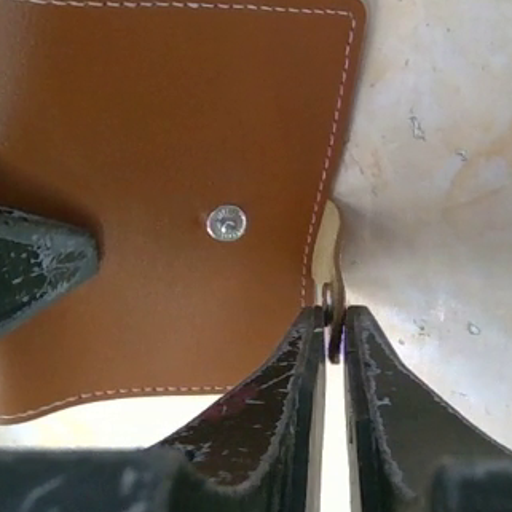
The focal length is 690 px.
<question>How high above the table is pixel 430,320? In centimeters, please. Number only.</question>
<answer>0.0</answer>
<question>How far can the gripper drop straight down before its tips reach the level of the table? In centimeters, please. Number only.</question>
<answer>2.2</answer>
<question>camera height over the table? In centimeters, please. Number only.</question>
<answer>13.2</answer>
